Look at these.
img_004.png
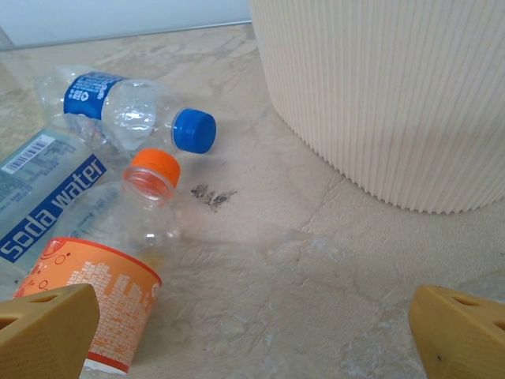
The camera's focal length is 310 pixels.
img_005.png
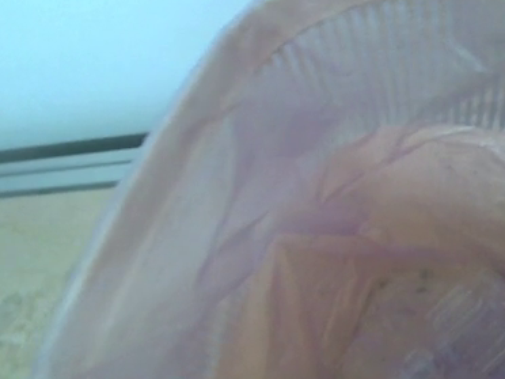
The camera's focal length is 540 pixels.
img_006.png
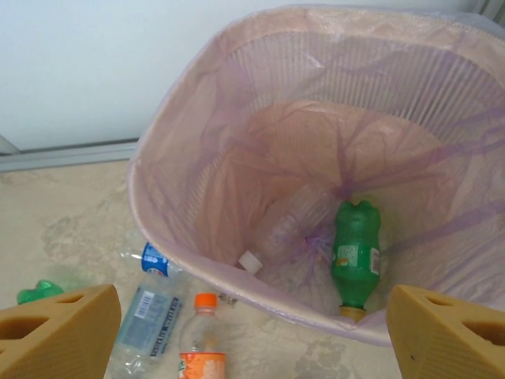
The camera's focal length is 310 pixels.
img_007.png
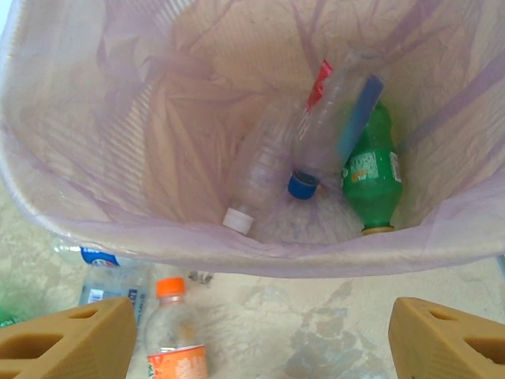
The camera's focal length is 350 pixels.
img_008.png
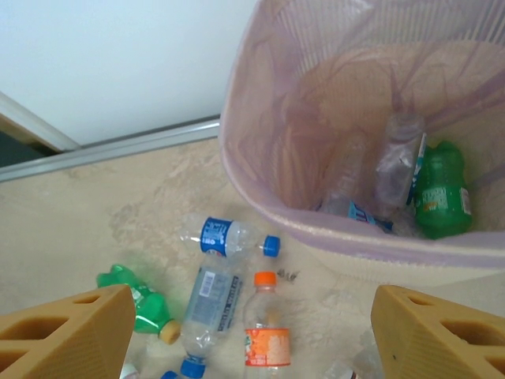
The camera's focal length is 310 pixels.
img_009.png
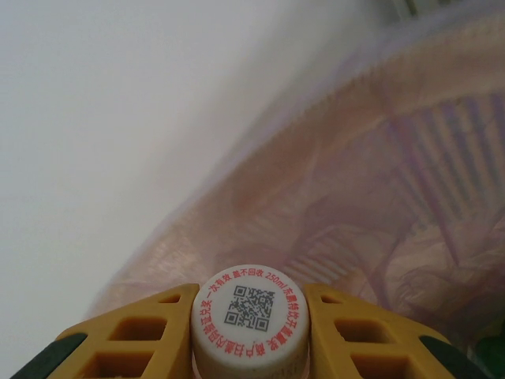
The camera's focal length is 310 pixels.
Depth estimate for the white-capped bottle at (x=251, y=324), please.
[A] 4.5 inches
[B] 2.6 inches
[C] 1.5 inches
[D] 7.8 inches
B

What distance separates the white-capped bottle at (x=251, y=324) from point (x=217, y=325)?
0.3 inches

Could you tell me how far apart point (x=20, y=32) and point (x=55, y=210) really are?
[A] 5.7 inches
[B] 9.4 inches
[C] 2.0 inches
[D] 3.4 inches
A

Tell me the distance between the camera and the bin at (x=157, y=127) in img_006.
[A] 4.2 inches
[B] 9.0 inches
B

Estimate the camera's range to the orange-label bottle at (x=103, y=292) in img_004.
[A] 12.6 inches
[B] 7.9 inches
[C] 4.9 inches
C

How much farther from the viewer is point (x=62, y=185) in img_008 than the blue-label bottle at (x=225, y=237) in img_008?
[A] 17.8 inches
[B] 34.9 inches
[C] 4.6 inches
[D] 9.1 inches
D

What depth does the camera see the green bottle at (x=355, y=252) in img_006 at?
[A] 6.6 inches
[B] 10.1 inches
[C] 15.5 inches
C

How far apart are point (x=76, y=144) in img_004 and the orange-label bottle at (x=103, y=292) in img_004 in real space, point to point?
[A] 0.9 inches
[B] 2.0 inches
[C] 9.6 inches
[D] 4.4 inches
D

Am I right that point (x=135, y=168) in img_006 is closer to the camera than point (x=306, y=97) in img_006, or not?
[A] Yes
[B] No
A

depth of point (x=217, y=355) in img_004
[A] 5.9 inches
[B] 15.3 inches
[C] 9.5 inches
A

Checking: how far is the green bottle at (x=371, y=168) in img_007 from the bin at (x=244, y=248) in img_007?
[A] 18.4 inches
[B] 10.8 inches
B

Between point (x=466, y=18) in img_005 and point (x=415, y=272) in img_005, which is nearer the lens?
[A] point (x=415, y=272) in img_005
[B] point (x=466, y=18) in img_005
B

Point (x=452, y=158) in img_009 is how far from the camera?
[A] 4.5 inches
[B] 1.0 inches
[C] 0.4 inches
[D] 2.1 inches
A

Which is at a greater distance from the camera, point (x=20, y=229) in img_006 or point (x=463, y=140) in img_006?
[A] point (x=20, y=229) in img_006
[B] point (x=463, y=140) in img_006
A

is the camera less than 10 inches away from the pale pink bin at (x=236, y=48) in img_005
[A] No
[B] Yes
B

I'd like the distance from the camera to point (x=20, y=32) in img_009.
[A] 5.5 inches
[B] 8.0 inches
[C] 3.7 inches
B

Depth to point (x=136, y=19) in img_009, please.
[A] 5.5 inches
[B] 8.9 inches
B

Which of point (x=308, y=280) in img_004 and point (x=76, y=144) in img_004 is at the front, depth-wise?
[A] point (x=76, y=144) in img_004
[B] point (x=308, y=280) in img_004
B

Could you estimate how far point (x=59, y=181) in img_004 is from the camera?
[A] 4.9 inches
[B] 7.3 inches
B

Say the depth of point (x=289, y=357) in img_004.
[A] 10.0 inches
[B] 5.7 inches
B

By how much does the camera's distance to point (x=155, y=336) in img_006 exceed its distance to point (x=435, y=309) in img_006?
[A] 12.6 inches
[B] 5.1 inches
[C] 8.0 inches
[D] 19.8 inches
A

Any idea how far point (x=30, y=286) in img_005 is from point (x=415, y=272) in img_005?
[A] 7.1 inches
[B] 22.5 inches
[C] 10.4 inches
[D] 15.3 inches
D

